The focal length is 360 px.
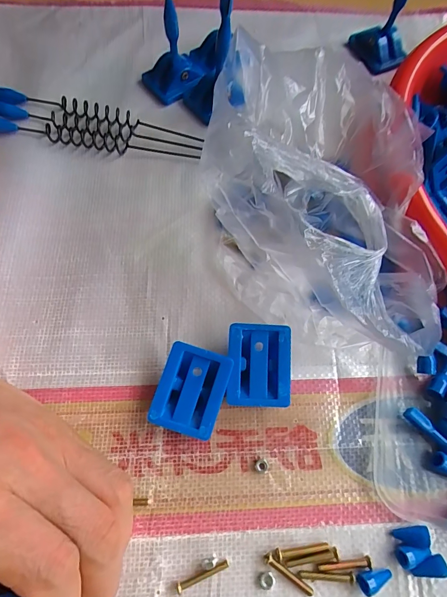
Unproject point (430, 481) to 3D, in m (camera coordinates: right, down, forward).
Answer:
(0.111, 0.098, 0.191)

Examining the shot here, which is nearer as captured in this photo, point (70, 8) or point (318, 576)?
point (318, 576)

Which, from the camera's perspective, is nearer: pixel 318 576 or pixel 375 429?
pixel 318 576

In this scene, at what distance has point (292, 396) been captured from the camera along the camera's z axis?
205 mm

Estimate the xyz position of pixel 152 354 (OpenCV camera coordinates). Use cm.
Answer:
(-4.2, 3.3, 21.2)

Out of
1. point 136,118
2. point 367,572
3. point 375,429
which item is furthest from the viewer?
point 136,118

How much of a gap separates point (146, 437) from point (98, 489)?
4.4 cm

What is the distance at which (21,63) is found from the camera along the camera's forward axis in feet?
0.963

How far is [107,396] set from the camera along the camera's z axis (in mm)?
202

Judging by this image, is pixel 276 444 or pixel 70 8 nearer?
pixel 276 444

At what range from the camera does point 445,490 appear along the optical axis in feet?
0.623

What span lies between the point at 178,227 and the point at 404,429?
186 millimetres

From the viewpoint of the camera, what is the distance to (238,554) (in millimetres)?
176

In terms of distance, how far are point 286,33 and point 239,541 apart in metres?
0.408

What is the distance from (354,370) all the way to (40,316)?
0.628 feet

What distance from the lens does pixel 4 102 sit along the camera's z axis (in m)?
0.270

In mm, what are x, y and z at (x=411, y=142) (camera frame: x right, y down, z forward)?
(105, -87, 204)

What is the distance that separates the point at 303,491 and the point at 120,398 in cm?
11.1

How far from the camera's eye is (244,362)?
0.202 m

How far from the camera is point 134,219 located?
0.244m

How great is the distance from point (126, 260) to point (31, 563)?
0.160 metres

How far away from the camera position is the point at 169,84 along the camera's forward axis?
0.932ft

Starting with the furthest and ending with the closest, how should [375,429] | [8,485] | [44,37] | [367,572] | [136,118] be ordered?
[44,37] > [136,118] > [375,429] > [367,572] > [8,485]
